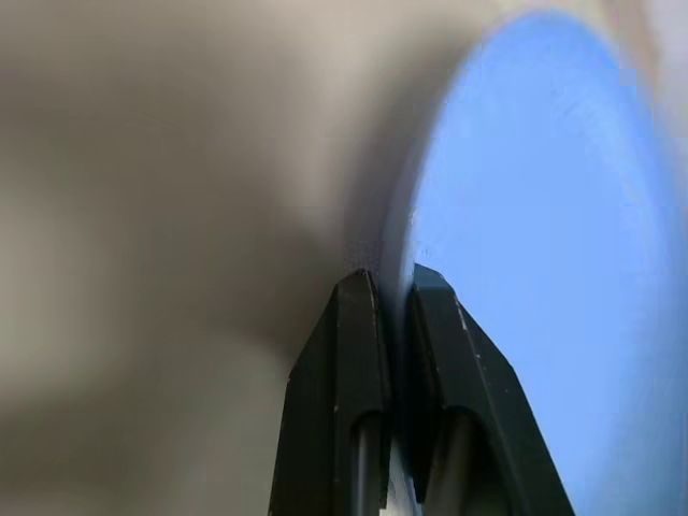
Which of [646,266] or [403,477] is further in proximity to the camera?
[646,266]

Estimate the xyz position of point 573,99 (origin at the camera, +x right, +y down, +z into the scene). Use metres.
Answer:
(0.089, -0.060, 0.159)

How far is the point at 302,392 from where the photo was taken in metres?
0.063

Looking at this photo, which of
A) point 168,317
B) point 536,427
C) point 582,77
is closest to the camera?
point 536,427

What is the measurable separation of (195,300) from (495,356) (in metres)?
0.059

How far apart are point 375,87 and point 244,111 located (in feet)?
0.134

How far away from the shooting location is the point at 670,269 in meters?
0.203

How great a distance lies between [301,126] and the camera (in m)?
0.104

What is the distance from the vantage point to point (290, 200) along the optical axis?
0.101 meters

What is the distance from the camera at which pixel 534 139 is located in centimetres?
14.7

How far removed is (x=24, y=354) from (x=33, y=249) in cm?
1.8

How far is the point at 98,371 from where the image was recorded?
7.6 centimetres

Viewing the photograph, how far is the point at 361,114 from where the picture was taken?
114 mm

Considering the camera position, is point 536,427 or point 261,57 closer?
point 536,427

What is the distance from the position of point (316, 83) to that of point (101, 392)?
0.084 meters

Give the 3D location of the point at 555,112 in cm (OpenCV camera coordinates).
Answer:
(7.9, -5.3, 15.3)

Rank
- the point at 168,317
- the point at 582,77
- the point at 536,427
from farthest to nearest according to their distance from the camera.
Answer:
1. the point at 582,77
2. the point at 168,317
3. the point at 536,427

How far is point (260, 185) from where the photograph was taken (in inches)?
3.83

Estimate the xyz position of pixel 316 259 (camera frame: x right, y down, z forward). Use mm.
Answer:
(-5, 1, 104)

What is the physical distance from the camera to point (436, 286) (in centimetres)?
7.6

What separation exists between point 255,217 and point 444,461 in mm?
62

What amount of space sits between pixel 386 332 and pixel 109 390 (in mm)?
51

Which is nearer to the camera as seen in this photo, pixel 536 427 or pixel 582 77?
pixel 536 427
